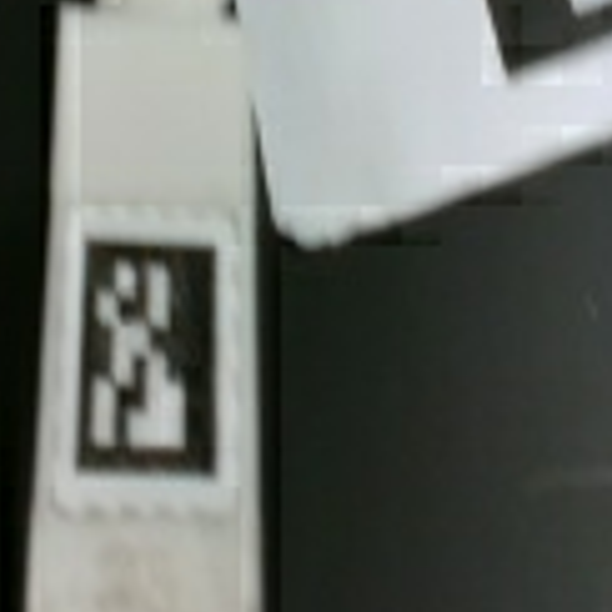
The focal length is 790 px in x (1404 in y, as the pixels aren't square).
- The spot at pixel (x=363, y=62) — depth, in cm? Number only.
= 16.2
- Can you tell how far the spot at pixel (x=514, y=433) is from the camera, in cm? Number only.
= 14.8
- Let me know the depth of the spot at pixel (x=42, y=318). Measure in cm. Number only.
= 14.1
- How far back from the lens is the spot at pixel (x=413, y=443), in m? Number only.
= 0.145
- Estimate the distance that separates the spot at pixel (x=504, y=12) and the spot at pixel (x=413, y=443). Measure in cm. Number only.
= 5.8
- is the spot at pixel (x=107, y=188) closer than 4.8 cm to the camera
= No.
